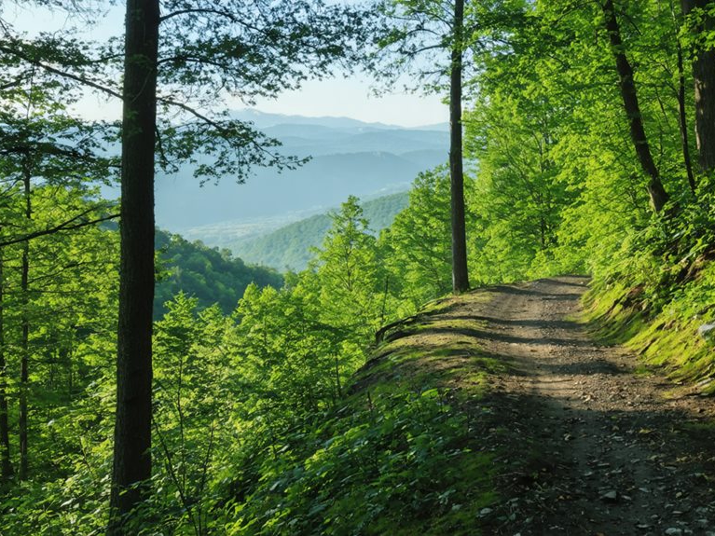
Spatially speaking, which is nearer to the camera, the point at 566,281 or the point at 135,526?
the point at 135,526

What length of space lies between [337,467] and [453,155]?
522 inches

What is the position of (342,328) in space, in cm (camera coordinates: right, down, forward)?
(-36, 156, 1424)

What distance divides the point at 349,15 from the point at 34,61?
4.06 meters

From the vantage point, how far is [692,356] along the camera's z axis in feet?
22.9

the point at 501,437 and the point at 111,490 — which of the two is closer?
the point at 501,437

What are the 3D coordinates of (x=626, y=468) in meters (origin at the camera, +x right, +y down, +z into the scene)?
(2.37, 1.76, 4.68)

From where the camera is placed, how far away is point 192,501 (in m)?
6.12

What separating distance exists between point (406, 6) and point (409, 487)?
47.5ft

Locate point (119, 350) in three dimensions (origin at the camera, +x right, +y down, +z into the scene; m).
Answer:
(-3.03, 1.07, 7.35)

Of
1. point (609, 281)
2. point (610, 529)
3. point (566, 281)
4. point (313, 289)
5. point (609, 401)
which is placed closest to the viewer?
point (610, 529)

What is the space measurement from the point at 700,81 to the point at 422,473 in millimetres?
7923

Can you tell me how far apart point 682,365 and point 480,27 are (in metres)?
9.89

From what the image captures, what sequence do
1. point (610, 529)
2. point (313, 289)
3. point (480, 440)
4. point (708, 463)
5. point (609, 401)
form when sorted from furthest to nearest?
1. point (313, 289)
2. point (609, 401)
3. point (480, 440)
4. point (708, 463)
5. point (610, 529)

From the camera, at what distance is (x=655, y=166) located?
12899 mm

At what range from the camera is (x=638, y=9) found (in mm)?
11930

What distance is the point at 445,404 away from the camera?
6598mm

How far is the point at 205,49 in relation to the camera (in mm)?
7599

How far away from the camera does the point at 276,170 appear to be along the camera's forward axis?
7942 millimetres

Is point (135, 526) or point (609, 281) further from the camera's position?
point (609, 281)

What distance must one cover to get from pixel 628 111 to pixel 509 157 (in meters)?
15.7

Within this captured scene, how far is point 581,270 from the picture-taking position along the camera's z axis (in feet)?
85.4

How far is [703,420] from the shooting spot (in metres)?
5.47
